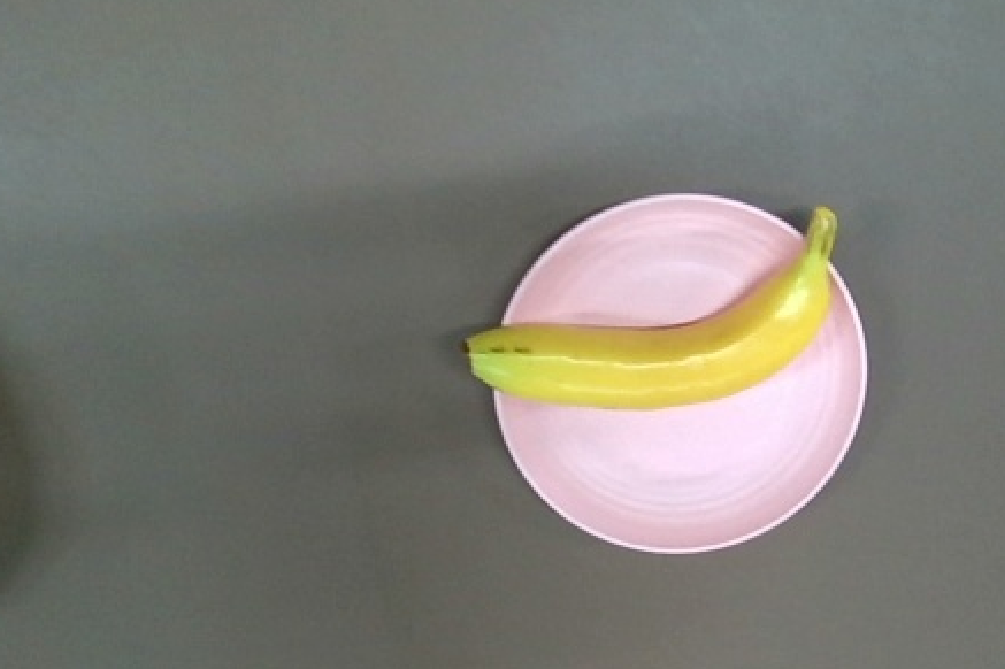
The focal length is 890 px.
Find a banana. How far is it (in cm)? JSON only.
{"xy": [720, 355], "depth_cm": 44.8}
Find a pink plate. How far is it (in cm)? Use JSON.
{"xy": [704, 477], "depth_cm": 50.3}
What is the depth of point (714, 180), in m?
0.46
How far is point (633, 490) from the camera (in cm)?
50.6
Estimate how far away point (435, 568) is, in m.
0.54
